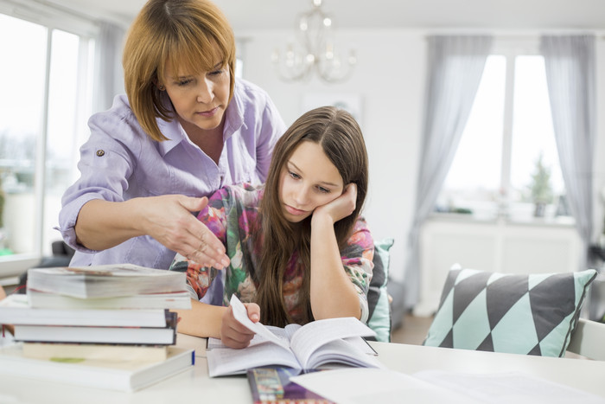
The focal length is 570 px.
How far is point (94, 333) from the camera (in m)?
0.88
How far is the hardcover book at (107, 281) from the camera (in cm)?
84.7
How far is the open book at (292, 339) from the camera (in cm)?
99.0
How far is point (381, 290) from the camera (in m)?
1.79
